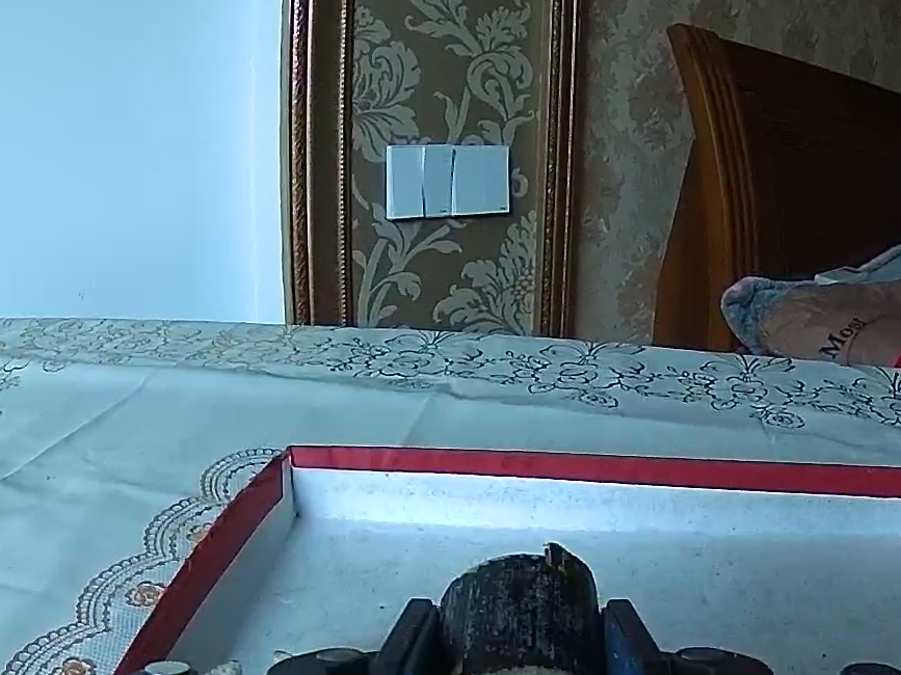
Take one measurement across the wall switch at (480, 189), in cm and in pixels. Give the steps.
Actual span ~ 8.9 cm
Opposite edges: (480, 144), (480, 214)
Span in pixels = 214 - 144 = 70 px
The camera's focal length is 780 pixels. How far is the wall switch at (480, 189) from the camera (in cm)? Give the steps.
Distance from the camera = focal length * actual span / span in pixels = 780 * 8.9 / 70 = 99.2 cm
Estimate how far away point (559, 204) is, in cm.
103.2
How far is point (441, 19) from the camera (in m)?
0.838
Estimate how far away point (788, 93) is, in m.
1.217
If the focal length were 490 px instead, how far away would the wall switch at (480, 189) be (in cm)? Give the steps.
Distance from the camera = focal length * actual span / span in pixels = 490 * 8.9 / 70 = 62.3 cm
